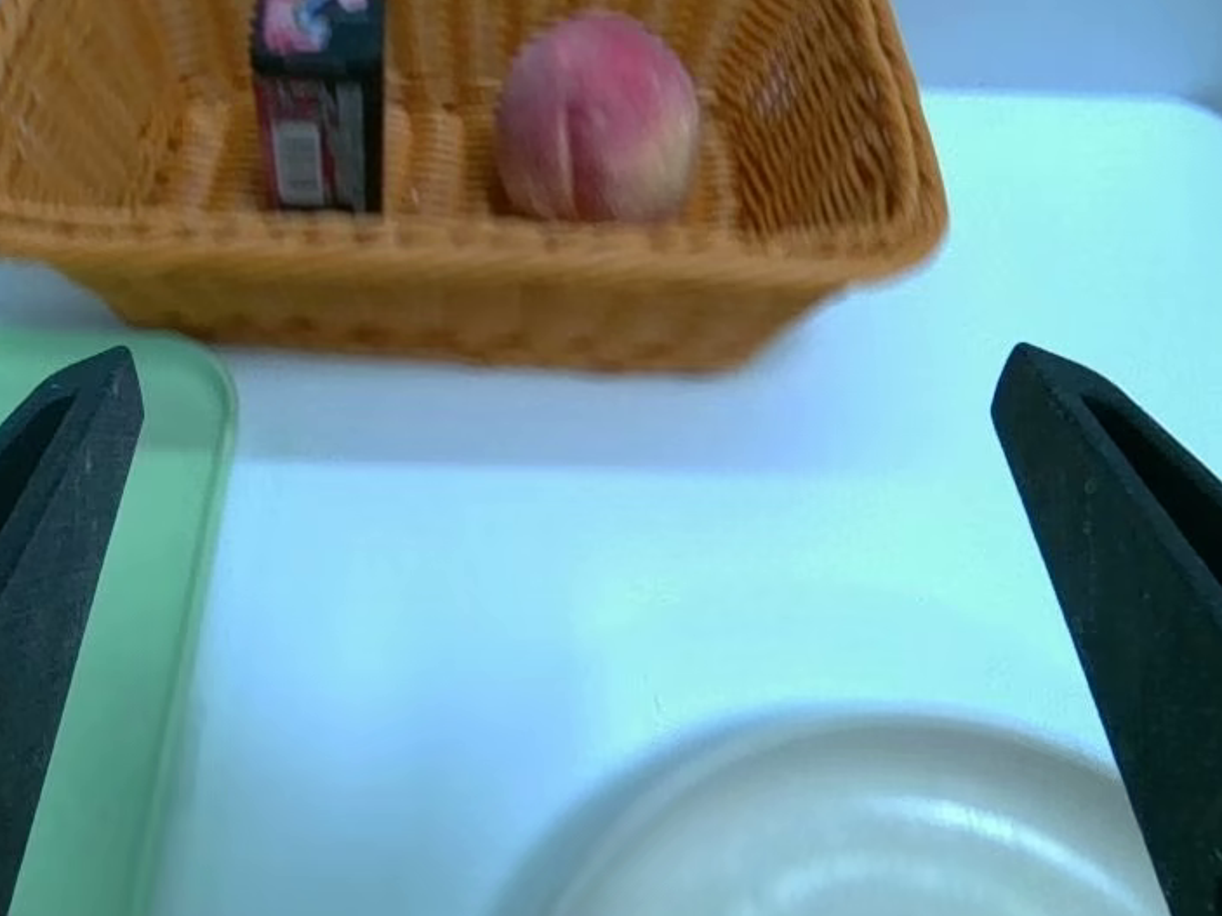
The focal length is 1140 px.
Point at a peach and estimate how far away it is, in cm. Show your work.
Position in the image: (600, 96)
Edge pixels: (496, 117), (697, 117)
Span in pixels = 697 - 496 = 201 px
Actual span ~ 6.6 cm
Distance = focal length * actual span / span in pixels = 1140 * 6.6 / 201 = 37.4 cm
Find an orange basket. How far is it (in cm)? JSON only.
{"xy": [89, 160], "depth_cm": 39.5}
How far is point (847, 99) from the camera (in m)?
0.371
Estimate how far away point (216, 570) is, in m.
0.349
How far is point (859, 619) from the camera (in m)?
0.343
